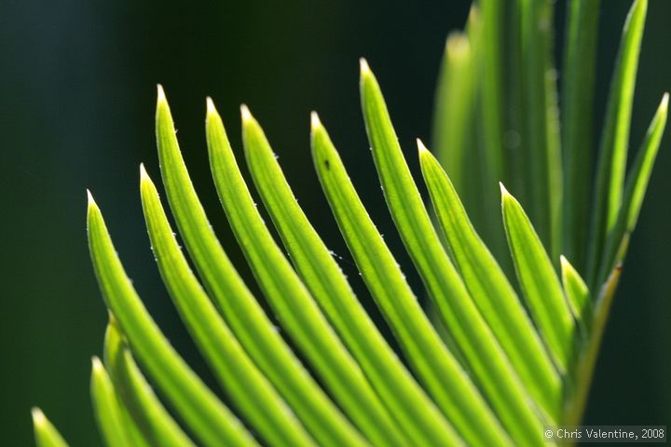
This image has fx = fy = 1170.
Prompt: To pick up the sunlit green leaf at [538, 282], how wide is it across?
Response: Probably around 0.006 metres.

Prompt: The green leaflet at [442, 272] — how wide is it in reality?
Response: Approximately 0.005 metres.

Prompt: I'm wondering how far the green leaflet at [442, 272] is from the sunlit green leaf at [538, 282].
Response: About 0.017 metres, straight-line.

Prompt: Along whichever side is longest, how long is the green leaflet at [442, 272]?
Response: I'd put the green leaflet at [442, 272] at 0.068 metres.

